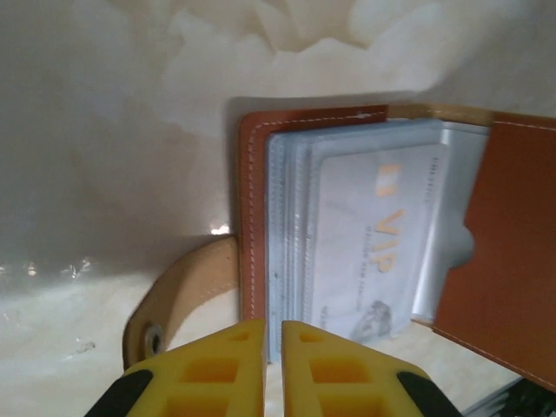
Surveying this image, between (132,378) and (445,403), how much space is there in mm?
54

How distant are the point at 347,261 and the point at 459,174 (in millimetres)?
53

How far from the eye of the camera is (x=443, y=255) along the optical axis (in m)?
0.141

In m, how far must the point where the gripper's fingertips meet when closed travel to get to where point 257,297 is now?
0.031

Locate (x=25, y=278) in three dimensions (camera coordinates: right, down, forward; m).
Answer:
(-0.068, 0.019, 0.094)

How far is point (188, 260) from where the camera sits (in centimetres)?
11.1

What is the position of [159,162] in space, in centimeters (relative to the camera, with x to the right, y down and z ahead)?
(-3.2, -1.4, 9.8)

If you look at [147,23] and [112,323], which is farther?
[112,323]

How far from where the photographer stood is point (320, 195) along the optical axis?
0.355 feet

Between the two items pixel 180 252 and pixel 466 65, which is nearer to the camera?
pixel 180 252

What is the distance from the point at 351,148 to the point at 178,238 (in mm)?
63

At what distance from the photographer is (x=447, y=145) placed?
12.4 centimetres

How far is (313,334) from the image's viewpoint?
82mm

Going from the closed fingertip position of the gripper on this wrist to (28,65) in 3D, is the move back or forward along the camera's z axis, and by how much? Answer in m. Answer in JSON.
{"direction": "back", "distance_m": 0.017}

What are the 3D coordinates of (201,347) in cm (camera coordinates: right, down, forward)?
(-1.5, 3.0, 7.4)

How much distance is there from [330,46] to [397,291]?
0.100 metres

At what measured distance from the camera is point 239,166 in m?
0.105

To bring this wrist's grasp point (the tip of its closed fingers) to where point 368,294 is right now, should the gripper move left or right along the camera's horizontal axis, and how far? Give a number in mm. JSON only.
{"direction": "right", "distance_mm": 38}

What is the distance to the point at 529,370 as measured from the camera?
132 mm

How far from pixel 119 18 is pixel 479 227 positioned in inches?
5.27

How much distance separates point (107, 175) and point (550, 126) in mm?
135

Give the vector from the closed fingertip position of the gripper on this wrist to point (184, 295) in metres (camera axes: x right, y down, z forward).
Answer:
(-0.029, -0.007, 0.017)

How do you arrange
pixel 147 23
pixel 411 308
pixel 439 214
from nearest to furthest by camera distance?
pixel 147 23, pixel 439 214, pixel 411 308

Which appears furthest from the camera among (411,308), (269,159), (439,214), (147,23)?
(411,308)

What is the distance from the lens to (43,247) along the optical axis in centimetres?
9.3

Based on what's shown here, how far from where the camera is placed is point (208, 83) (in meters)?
0.096
